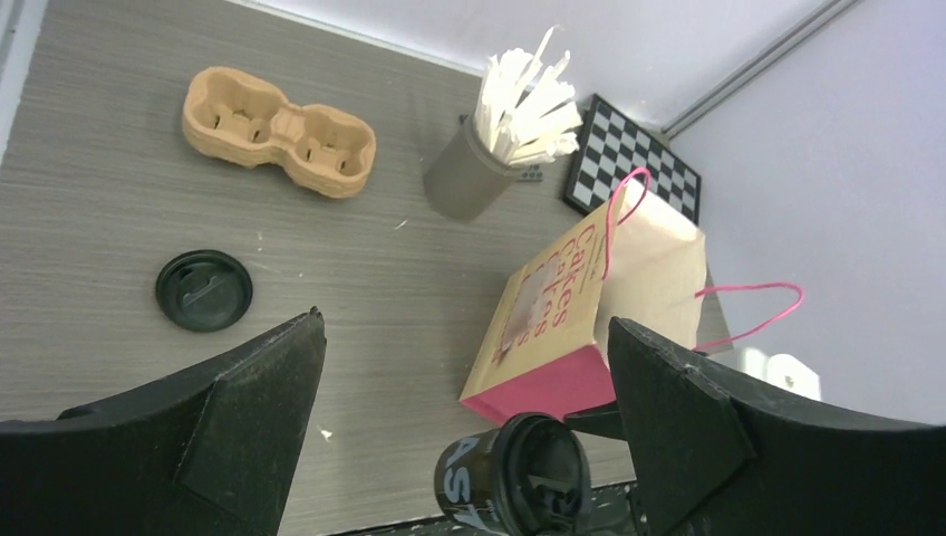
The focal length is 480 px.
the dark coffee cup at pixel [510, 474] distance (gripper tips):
191 mm
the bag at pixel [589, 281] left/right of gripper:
right
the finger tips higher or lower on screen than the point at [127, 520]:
higher
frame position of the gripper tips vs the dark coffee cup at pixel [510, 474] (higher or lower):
higher
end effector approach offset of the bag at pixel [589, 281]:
204 mm
